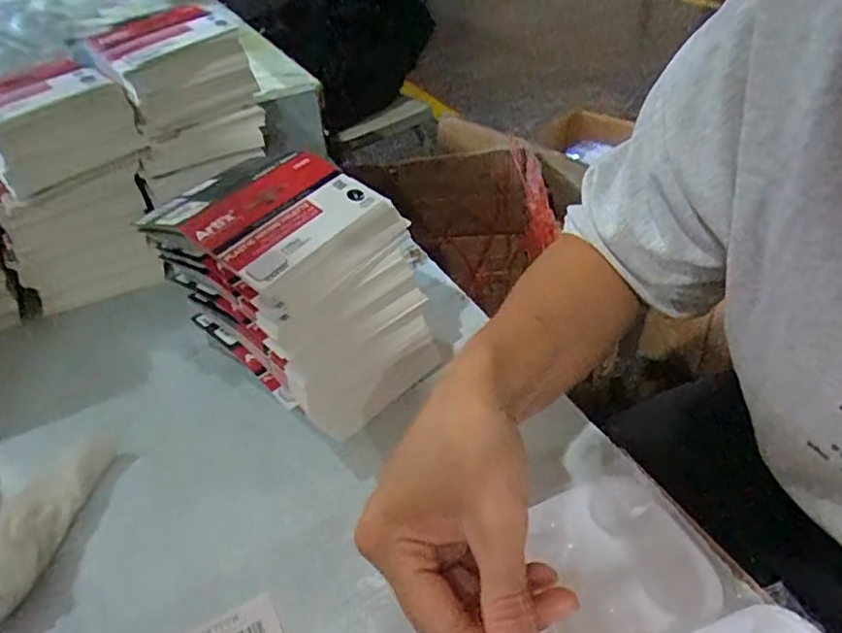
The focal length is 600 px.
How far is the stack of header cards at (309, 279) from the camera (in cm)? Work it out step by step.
Edge pixels: (222, 172), (401, 396)
Physical span ≈ 19.2 cm
Span in the image = √((401 − 222)² + (396 − 172)²) = 287 px
Distance from the camera = focal length × physical span / span in the image = 600 × 19.2 / 287 = 40.1 cm
